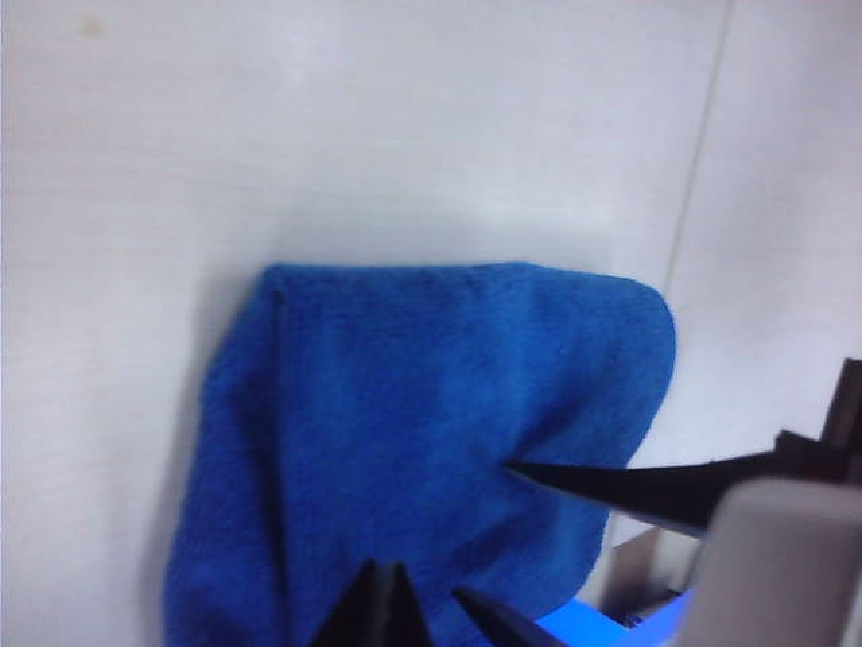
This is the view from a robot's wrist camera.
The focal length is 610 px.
gripper tip distance to the rag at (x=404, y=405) - 7.5 cm
